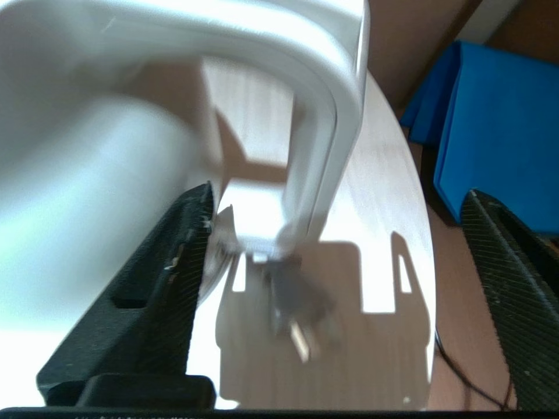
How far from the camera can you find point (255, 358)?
8.11 inches

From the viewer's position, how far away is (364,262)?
0.745 ft

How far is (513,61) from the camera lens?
481 millimetres

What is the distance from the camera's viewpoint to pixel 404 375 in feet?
0.675

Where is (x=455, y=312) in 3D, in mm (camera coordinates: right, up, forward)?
(247, -146, 509)

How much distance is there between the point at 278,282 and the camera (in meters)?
0.220

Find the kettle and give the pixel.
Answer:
(85, 174)

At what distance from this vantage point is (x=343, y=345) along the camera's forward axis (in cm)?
21.0

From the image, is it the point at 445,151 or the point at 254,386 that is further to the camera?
the point at 445,151

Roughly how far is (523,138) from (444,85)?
132 mm

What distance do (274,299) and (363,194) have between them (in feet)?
0.290

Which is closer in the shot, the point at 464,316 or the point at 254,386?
the point at 254,386

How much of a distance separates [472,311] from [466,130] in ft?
0.832

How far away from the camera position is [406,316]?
8.52 inches

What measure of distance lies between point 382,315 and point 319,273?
0.044 meters

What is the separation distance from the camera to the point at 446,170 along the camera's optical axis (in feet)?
1.600

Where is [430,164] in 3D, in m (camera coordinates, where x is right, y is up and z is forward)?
(0.248, 0.075, 0.600)

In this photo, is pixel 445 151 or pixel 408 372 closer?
pixel 408 372
